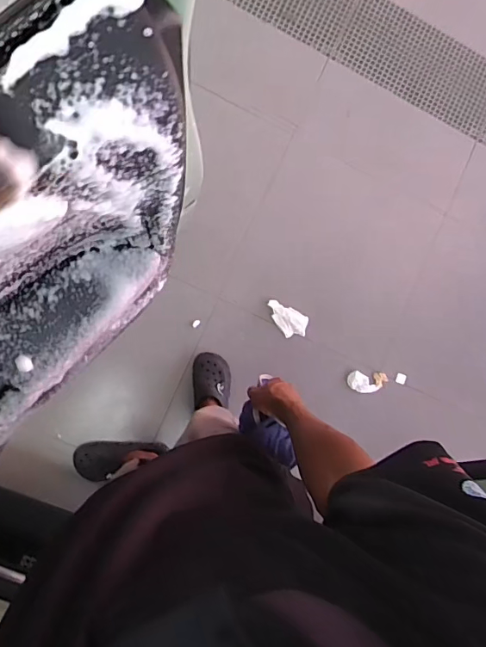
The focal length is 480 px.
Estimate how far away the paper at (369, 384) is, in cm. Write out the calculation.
Endpoints: (346, 378), (388, 381)
Real size ≈ 14.7 cm
Size in pixels = √((388 − 346)² + (381 − 378)²) = 42 px
Distance = focal length × real size ÷ size in pixels = 480 × 14.7 ÷ 42 = 168.0 cm
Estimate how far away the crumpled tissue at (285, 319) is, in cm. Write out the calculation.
Endpoints: (267, 304), (308, 324)
Real size ≈ 15.2 cm
Size in pixels = √((308 − 267)² + (324 − 304)²) = 46 px
Distance = focal length × real size ÷ size in pixels = 480 × 15.2 ÷ 46 = 158.6 cm
